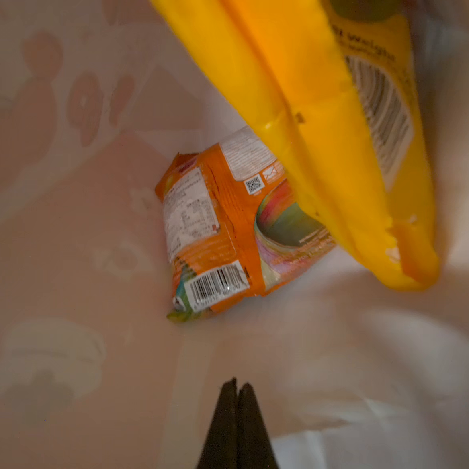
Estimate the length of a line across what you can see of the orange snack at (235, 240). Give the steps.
Physical span ≈ 10.2 cm
Edges: (200, 152), (258, 295)
Span in pixels = √((258 - 200)² + (295 - 152)²) = 154 px
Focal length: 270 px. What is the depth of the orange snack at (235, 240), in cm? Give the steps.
Distance = focal length · physical span / span in pixels = 270 · 10.2 / 154 = 17.9 cm
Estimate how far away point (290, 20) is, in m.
0.06
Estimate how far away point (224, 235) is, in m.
0.17
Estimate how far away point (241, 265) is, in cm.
16.3
